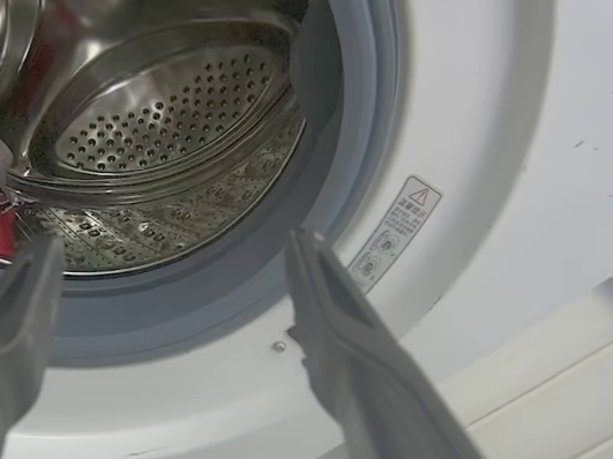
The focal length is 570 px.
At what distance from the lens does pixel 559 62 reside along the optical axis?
0.307 m

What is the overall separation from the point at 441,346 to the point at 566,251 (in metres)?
0.096

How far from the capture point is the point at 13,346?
0.078 metres

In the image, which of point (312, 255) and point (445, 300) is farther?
point (445, 300)

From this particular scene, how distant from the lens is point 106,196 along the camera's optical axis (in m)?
0.705

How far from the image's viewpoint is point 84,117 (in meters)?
0.662

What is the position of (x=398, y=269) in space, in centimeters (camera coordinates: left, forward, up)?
(-5.7, 38.5, -2.5)

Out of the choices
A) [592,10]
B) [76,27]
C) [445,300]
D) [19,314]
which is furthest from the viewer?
[76,27]

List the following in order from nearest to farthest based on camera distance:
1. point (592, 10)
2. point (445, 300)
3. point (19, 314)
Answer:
point (19, 314)
point (592, 10)
point (445, 300)

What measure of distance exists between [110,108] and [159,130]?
6.9 cm

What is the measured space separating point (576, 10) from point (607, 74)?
4.3 centimetres

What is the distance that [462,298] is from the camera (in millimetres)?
384

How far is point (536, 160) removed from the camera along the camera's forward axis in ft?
1.110

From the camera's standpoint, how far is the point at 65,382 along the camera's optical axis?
0.373 metres

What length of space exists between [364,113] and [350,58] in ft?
0.103

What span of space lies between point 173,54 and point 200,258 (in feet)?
1.111

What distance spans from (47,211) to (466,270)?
515mm

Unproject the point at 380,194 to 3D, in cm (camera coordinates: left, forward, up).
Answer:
(-4.2, 34.9, 2.1)

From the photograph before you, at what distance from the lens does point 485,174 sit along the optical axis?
1.147ft

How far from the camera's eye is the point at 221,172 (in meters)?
0.721

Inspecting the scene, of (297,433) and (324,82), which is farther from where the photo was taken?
(297,433)

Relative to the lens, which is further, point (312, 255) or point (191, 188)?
point (191, 188)

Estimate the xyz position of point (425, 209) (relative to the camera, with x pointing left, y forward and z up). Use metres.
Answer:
(-0.069, 0.363, 0.012)
